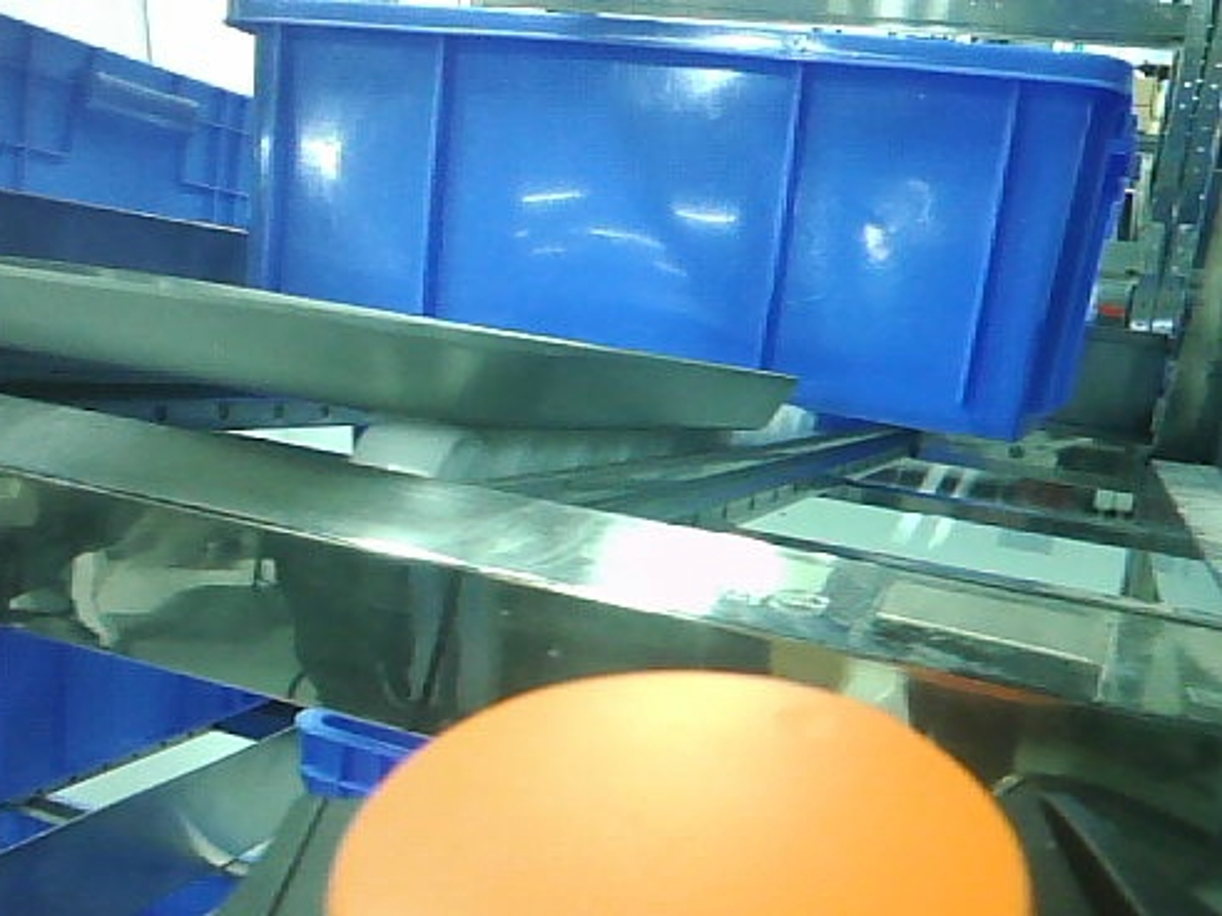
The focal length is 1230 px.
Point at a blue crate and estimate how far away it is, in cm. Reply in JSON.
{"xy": [862, 212], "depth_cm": 59.7}
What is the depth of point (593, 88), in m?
0.63
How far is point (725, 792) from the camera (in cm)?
8.2
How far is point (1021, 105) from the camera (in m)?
0.57
